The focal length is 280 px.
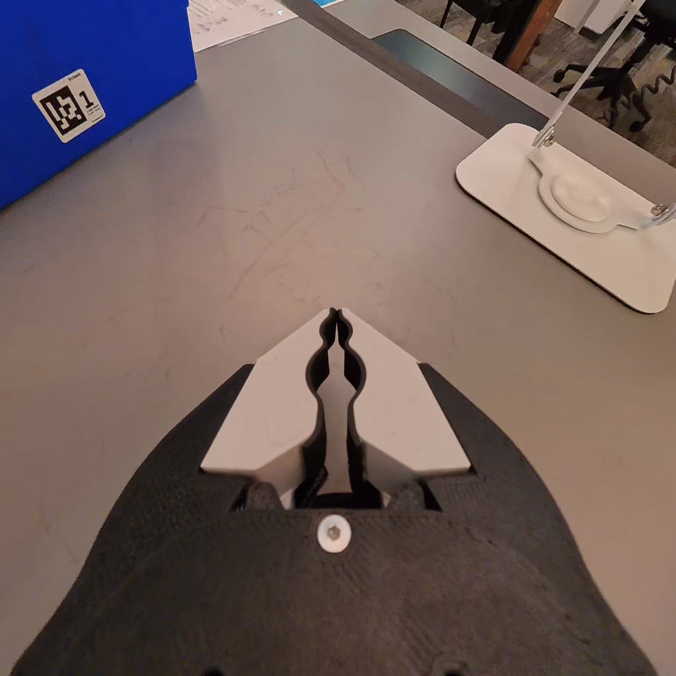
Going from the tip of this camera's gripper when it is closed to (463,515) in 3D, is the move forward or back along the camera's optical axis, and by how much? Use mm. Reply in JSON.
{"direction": "back", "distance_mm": 97}

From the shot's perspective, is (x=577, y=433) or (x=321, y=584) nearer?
(x=321, y=584)

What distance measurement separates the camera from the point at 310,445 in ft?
0.230

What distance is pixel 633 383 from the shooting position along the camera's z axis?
21.6cm

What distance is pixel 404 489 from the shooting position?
60mm

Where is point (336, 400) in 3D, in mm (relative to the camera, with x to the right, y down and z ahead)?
(-1, 39, 176)

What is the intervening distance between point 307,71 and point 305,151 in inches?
5.39

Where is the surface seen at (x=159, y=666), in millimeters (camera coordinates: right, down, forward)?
(-23, 43, 37)

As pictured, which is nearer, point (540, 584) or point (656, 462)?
point (540, 584)

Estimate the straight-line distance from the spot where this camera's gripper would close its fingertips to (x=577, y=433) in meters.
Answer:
0.185

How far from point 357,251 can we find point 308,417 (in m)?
0.177

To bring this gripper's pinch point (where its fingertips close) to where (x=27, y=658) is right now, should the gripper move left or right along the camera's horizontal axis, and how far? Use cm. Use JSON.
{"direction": "left", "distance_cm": 4.4}

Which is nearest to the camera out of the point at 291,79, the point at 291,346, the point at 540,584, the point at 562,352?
the point at 540,584

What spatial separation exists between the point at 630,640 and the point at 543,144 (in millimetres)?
403

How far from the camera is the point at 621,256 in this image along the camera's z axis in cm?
27.0

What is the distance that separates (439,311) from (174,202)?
219 millimetres

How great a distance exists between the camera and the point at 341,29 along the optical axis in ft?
1.217

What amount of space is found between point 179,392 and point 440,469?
0.496ft

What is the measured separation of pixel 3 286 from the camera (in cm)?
17.1

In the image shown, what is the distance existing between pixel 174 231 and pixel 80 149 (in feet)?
0.323

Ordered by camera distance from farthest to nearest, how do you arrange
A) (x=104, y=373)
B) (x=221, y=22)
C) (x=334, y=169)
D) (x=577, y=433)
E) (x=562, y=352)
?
(x=221, y=22) > (x=334, y=169) > (x=562, y=352) > (x=577, y=433) > (x=104, y=373)

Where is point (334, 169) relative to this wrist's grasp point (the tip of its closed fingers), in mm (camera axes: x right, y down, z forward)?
(-3, -140, 108)

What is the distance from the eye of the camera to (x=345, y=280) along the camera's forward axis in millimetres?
213

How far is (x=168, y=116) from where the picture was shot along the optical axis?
0.829 ft

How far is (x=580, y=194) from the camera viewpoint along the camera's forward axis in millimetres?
291

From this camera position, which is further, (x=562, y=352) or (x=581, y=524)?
(x=562, y=352)

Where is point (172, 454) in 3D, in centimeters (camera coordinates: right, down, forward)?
(-3.9, 2.8, 6.8)
